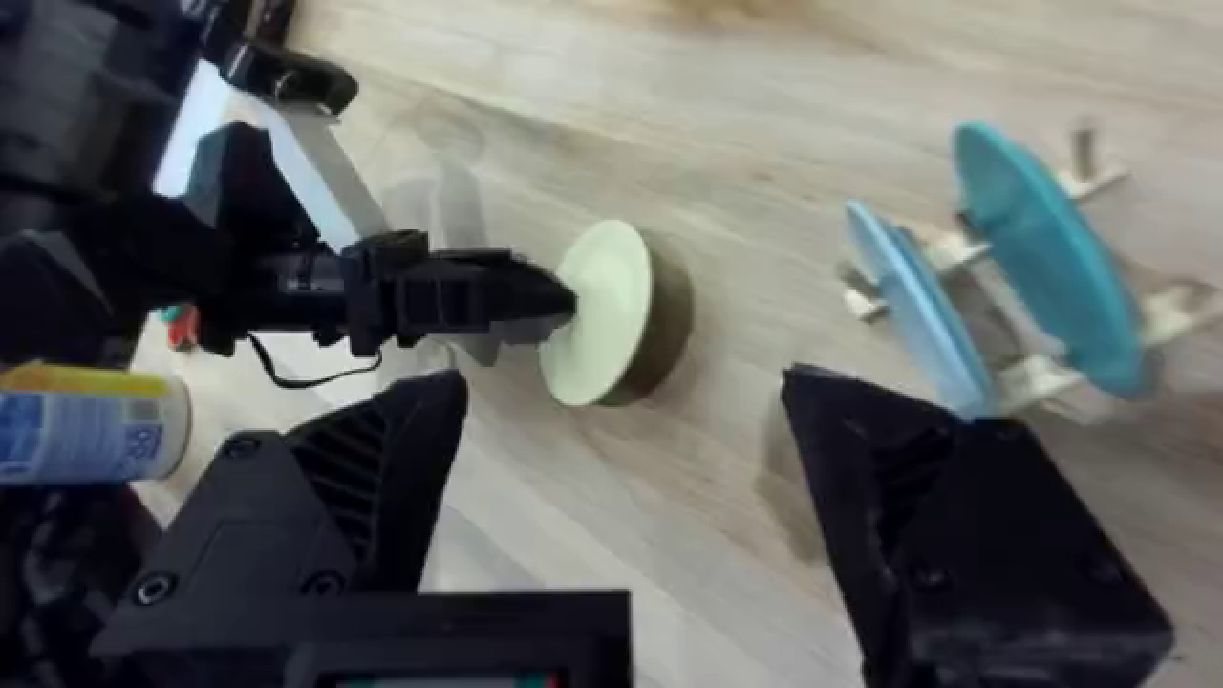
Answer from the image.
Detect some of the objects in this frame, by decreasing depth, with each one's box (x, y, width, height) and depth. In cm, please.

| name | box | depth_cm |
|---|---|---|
| light blue plate | [954, 124, 193, 272] | 23.7 |
| light blue plate | [847, 201, 151, 218] | 23.4 |

